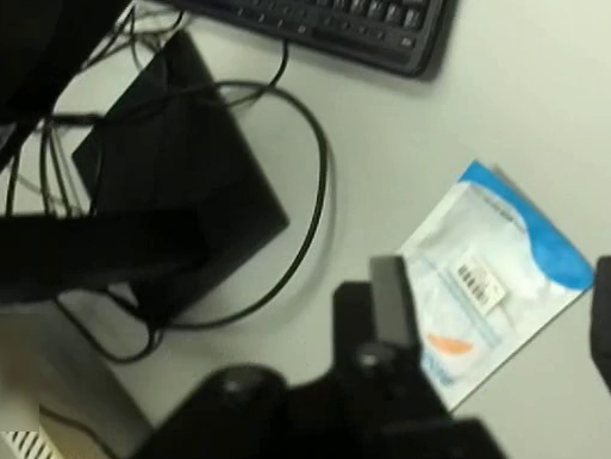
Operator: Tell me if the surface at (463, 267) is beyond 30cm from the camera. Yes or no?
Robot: yes
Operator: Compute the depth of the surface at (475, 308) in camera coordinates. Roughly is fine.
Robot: about 72cm
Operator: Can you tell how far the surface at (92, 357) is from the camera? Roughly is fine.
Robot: about 105cm
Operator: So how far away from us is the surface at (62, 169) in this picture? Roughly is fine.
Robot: about 111cm
